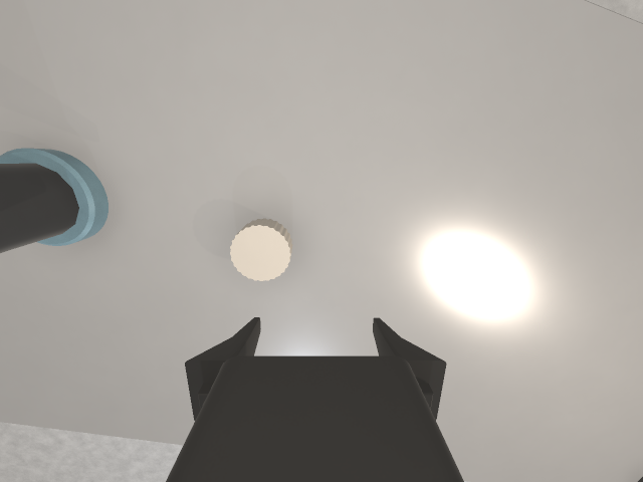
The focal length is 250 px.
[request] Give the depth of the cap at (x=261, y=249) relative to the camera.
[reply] Approx. 24.6 centimetres.
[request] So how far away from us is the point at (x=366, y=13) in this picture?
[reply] Approx. 21.7 centimetres.
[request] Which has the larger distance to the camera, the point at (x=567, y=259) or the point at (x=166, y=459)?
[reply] The point at (x=166, y=459).
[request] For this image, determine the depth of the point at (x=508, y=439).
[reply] Approx. 38.7 centimetres.
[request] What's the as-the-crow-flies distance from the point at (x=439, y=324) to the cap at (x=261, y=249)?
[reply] Approx. 23.8 centimetres.
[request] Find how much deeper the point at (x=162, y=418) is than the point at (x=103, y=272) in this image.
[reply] Approx. 6.6 centimetres.
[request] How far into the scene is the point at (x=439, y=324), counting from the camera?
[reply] Approx. 31.8 centimetres.
